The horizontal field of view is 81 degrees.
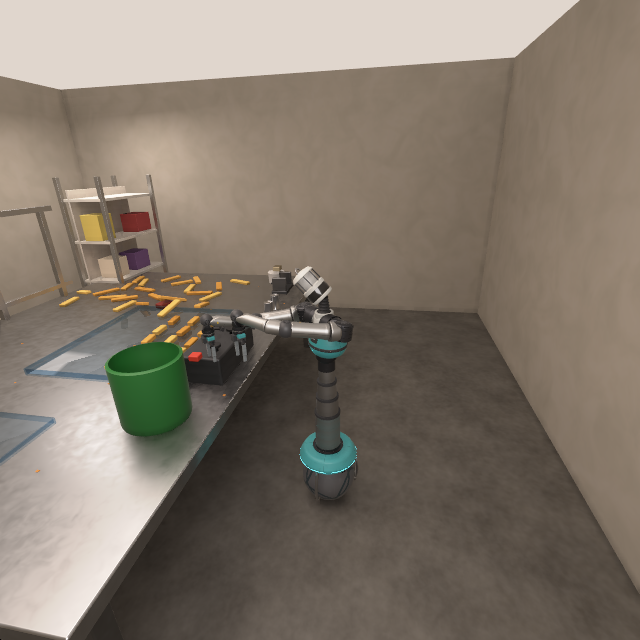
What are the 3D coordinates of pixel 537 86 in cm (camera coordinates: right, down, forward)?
(207.6, -222.8, 355.4)

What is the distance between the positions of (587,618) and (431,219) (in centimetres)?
434.7

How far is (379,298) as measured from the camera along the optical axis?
5653 mm

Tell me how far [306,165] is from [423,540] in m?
4.575

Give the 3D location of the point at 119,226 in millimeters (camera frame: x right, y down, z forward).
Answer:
(-2567, -1197, 4767)

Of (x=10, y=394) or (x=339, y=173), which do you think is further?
(x=339, y=173)

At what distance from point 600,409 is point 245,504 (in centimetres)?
231.4

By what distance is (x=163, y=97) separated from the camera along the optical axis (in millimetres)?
5116

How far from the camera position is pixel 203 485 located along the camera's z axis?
2.598m

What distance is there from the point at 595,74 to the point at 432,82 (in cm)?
237.5

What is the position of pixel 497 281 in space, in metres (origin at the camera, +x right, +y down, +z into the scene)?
(2.169, -0.470, 4.551)

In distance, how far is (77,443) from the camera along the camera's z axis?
1.765 m

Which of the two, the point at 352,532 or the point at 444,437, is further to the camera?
the point at 444,437

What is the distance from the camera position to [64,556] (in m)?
1.245

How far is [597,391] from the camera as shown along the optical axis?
7.645 feet

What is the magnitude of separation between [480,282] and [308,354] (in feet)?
9.027

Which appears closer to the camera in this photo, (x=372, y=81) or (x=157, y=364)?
(x=157, y=364)

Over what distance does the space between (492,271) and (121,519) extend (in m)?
4.713

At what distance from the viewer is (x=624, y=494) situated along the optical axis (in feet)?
6.662

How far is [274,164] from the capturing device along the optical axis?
519.0 centimetres

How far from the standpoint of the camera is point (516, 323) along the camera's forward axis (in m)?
3.824

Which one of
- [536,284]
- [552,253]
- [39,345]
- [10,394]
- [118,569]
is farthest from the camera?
[536,284]

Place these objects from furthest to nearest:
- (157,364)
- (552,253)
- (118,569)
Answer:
(552,253)
(157,364)
(118,569)
